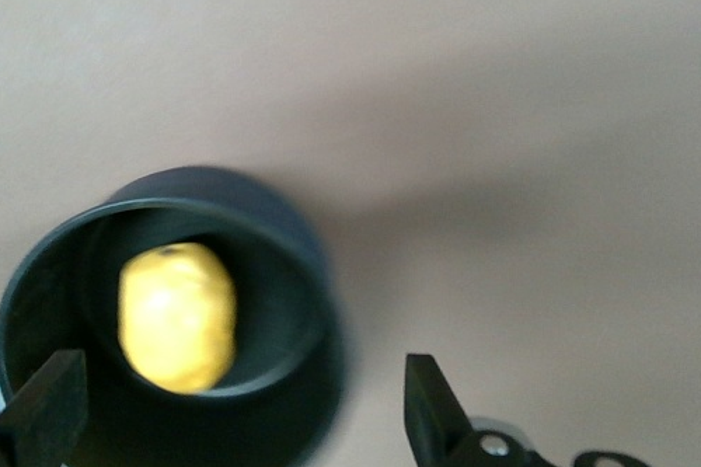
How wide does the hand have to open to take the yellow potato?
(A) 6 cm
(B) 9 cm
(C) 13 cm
(A)
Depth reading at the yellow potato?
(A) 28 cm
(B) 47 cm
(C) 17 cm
(A)
